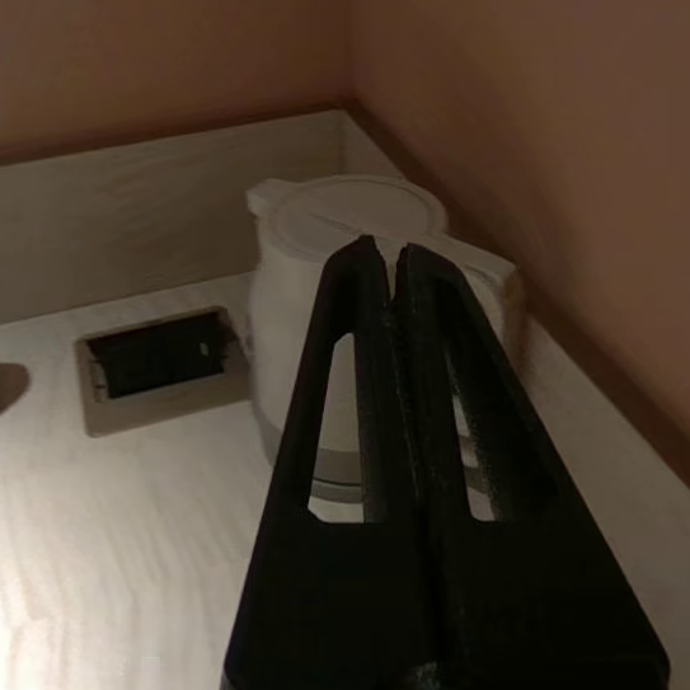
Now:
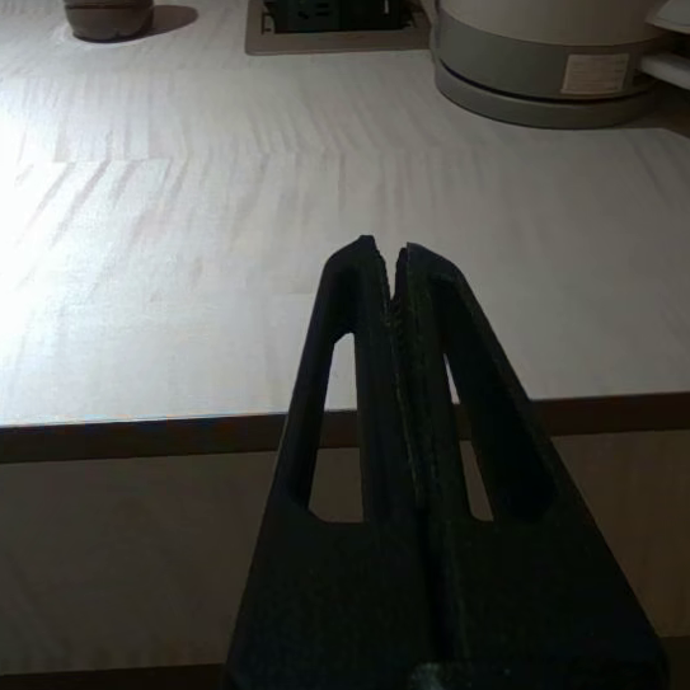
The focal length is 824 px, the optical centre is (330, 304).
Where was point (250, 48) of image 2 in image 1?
[90, 427]
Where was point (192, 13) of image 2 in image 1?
[23, 374]
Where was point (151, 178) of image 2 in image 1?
[38, 650]
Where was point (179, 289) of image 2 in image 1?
out of view
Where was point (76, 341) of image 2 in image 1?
out of view
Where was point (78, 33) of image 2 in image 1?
out of view
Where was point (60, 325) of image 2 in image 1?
out of view
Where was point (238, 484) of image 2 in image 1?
out of view
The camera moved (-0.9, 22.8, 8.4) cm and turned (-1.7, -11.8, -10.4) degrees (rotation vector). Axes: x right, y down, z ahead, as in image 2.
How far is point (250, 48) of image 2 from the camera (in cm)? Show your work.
Same point in image 1: (90, 427)
Lens distortion: small
Without the rotation = (90, 427) rotated by (1.7, 11.8, 10.4) degrees = (251, 369)
Parallax in y = 369 - 48 = 321 px
Pixels from centre = 369 - 304 = 65 px
Depth = (focal length × move down - pixels from centre × move ahead) / parallax = (824 × 22.8 - 65 × 8.4) / 321 = (18787.2 - 546) / 321 = 18241.2 / 321 = 56.8 cm
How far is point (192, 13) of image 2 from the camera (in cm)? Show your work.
Same point in image 1: (23, 374)
Lens distortion: small
Without the rotation = (23, 374) rotated by (1.7, 11.8, 10.4) degrees = (199, 308)
Parallax in y = 308 - 13 = 295 px
Pixels from centre = 308 - 304 = 4 px
Depth = (focal length × move down - pixels from centre × move ahead) / parallax = (824 × 22.8 - 4 × 8.4) / 295 = (18787.2 - 33.6) / 295 = 18753.6 / 295 = 63.6 cm
